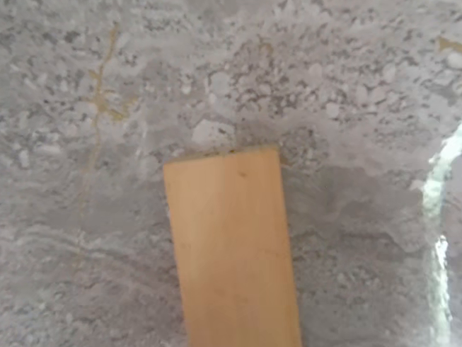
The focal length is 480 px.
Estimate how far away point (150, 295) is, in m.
0.117
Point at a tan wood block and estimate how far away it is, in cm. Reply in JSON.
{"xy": [237, 320], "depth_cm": 10.4}
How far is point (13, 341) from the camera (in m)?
0.117
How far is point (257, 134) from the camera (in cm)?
11.4
